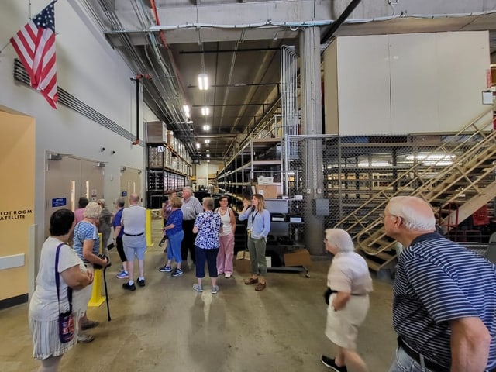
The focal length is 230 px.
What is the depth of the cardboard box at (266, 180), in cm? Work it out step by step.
Opposite edges: (257, 180), (273, 180)
Actual span ≈ 34.9 cm
Span in the image = 273 - 257 = 16 px
Distance = focal length × actual span / span in the image = 230 × 34.9 / 16 = 501.7 cm
